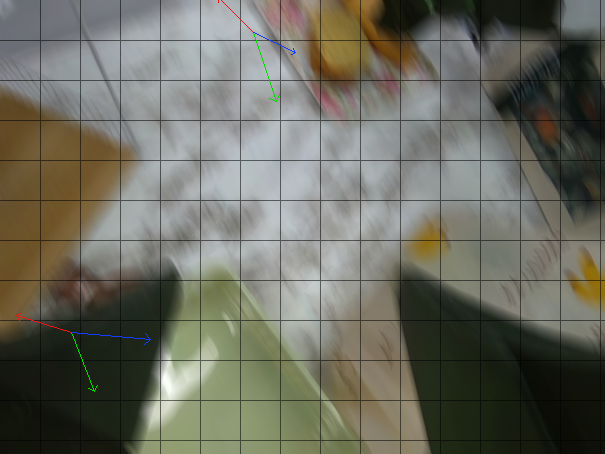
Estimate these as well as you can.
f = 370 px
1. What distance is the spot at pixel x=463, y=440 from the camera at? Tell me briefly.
Depth: 8.8cm.
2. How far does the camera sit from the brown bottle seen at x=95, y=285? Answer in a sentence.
It's about 38.5cm away.
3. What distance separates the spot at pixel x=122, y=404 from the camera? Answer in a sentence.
I'd estimate 10.1cm.
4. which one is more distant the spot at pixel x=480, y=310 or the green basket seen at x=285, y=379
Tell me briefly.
Probably the green basket seen at x=285, y=379.
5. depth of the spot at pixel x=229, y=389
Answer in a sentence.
The depth is 39.9cm.
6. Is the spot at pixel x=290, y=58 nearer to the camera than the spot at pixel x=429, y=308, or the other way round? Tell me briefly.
The spot at pixel x=429, y=308.
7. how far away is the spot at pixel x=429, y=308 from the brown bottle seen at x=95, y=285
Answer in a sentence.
I'd say 37.8cm.
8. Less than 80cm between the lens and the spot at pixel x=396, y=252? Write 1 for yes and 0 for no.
1
